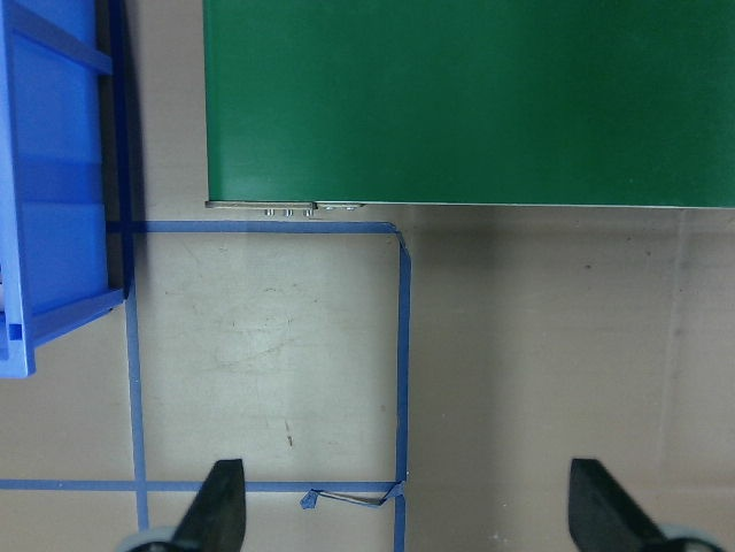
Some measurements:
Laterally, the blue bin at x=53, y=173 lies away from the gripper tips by 237mm left.
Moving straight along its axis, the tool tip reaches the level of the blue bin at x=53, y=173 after 224mm.
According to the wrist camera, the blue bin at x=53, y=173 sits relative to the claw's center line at 106mm up.
